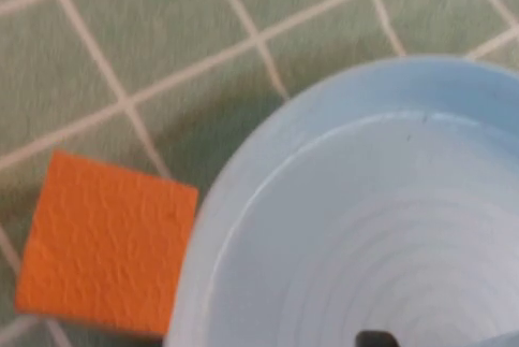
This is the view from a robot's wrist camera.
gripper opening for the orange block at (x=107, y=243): 3.5cm
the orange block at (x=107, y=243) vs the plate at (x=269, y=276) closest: the orange block
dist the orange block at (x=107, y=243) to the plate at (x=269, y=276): 5.9cm
